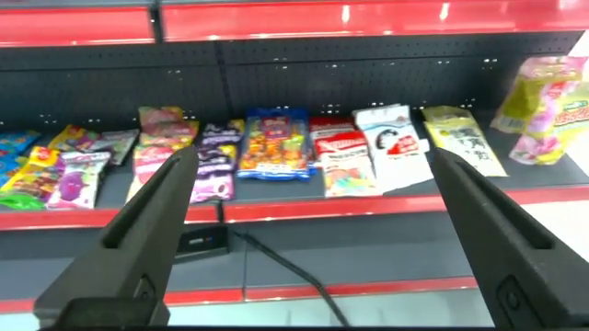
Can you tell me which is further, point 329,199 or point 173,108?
point 173,108

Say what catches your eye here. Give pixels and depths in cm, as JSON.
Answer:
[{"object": "snack bags", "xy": [275, 142], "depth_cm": 71.0}]

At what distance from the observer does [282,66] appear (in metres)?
0.720

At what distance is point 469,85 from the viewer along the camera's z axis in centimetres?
79.6

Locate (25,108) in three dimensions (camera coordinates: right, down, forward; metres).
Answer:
(-0.685, -0.163, 0.767)

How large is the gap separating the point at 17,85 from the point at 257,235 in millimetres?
747

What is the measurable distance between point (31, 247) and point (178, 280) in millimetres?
542

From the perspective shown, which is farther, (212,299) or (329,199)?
(212,299)

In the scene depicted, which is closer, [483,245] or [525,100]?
[483,245]

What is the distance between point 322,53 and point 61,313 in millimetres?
720

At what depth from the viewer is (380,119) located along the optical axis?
74.2 cm

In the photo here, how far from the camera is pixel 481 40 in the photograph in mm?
705

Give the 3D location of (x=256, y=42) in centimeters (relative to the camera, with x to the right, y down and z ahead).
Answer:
(-8.3, -28.7, 66.9)

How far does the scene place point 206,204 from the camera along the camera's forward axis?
0.629 metres

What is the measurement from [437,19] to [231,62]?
474 mm

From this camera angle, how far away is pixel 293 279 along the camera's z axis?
919mm

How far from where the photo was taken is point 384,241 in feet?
3.331

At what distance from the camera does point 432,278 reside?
0.942 m
